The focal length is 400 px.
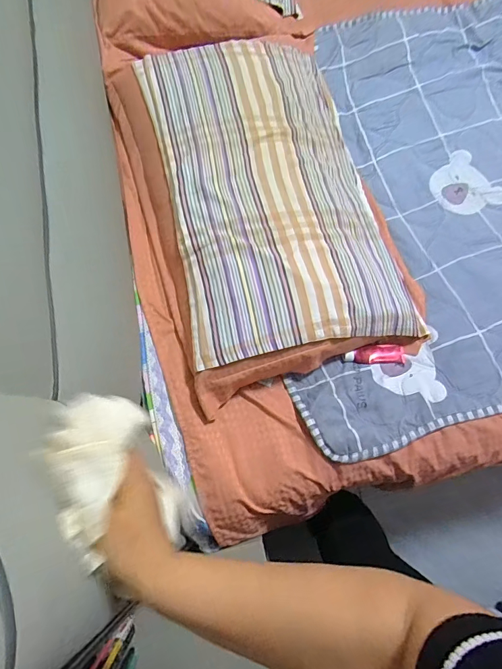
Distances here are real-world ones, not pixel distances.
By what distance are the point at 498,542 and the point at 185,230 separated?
1508mm

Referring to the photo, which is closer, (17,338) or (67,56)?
(17,338)

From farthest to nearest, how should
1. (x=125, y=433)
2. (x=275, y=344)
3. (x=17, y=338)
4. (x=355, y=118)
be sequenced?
(x=355, y=118), (x=275, y=344), (x=17, y=338), (x=125, y=433)

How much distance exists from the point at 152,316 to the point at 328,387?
0.385 m

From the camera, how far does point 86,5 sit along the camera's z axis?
3.030 feet

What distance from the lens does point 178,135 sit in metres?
0.844

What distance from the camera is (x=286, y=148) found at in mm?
887

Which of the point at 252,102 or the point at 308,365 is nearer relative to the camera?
the point at 308,365

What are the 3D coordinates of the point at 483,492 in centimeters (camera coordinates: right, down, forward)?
(87.2, 59.4, 150.6)

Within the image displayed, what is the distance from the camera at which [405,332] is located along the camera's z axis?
0.847 metres

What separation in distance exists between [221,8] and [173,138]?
45.2cm

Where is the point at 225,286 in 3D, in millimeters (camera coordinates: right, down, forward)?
(-48, -90, 756)

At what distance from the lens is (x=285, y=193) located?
33.34 inches

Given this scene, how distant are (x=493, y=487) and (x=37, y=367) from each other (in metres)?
1.663

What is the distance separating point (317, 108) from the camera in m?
0.973

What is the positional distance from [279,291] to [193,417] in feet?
0.947

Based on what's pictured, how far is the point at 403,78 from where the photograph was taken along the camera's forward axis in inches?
43.26

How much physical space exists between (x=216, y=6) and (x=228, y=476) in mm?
1122

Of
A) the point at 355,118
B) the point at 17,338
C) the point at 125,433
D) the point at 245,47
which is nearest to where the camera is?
the point at 125,433

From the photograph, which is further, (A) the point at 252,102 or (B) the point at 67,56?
(A) the point at 252,102

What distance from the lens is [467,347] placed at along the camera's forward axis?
0.897 metres

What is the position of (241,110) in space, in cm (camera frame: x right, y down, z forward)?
(-2.1, -49.0, 87.7)

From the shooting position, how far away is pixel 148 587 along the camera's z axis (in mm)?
326
